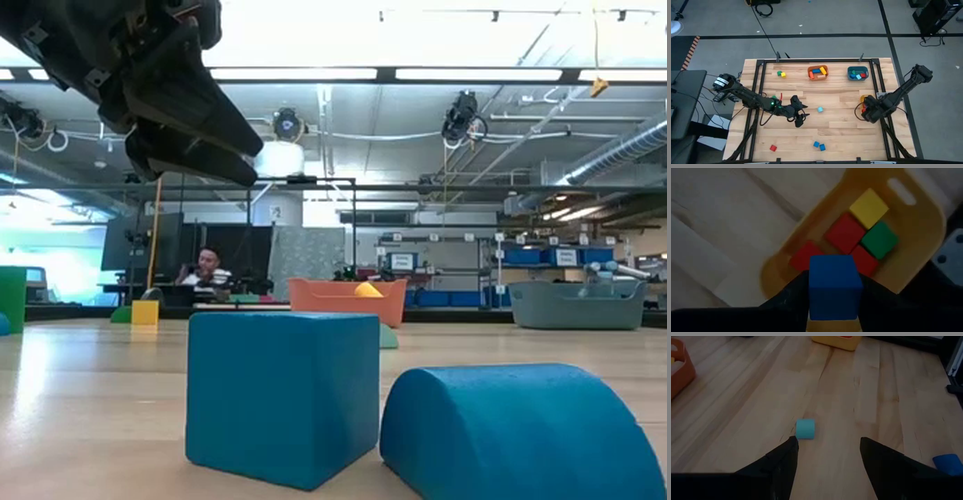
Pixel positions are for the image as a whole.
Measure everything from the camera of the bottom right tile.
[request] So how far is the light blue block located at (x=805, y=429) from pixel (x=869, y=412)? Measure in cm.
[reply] 13.7 centimetres
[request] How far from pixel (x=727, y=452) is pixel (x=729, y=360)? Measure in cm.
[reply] 22.7 centimetres
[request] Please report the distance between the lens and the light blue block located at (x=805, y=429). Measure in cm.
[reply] 23.4 centimetres
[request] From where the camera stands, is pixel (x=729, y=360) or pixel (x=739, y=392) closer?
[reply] Pixel (x=739, y=392)
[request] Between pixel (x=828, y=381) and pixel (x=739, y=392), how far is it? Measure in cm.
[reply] 18.3 centimetres
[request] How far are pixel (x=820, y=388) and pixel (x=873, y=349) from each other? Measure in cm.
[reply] 24.9 centimetres
